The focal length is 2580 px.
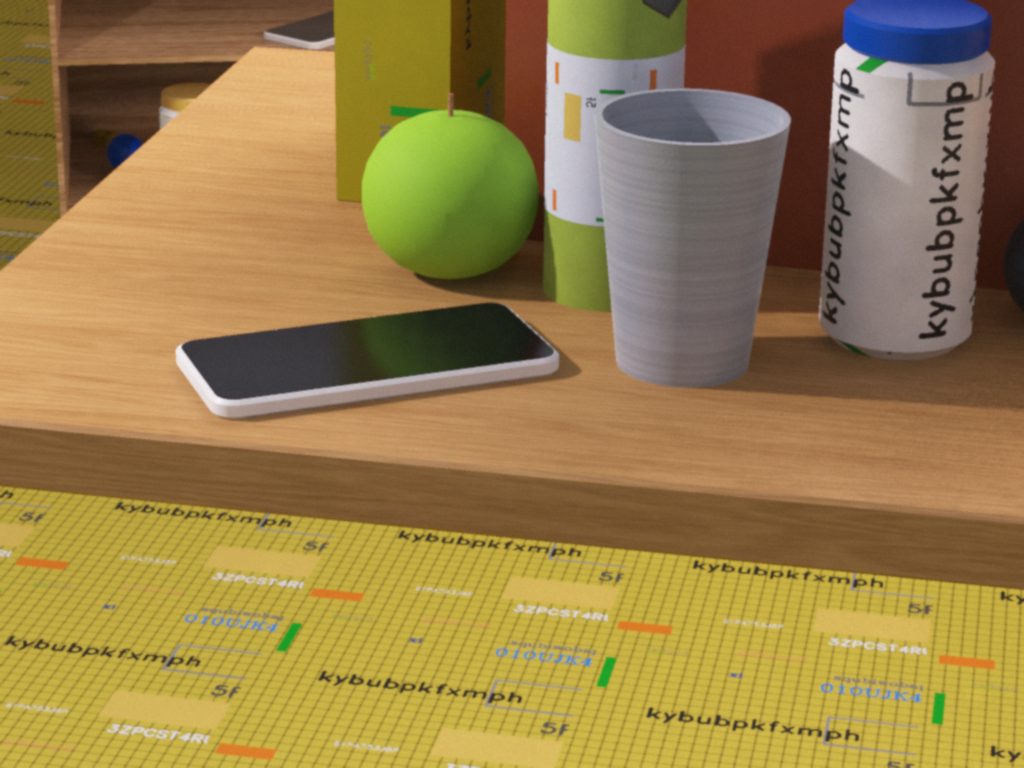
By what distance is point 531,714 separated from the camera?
2.140 meters

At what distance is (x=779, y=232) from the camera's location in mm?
1195

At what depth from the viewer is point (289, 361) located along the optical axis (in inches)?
41.89

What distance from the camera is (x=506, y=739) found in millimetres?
2102

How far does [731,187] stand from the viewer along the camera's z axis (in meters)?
1.025

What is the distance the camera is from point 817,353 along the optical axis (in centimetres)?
110.2

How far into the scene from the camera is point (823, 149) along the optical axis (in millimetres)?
1175

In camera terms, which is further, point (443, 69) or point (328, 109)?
point (328, 109)

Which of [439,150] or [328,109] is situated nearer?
[439,150]

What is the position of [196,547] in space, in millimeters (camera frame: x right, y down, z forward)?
(-295, 153, 2419)

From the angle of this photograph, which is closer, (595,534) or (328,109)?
(595,534)

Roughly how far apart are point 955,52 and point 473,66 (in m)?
0.314

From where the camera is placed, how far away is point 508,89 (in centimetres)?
120.6

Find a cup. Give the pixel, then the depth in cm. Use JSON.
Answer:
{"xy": [687, 227], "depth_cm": 103.0}

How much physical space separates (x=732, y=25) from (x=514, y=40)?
103mm

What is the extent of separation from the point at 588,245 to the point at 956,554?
0.249m

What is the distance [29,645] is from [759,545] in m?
1.370

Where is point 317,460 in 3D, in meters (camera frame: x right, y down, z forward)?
(-0.075, 0.030, 1.003)
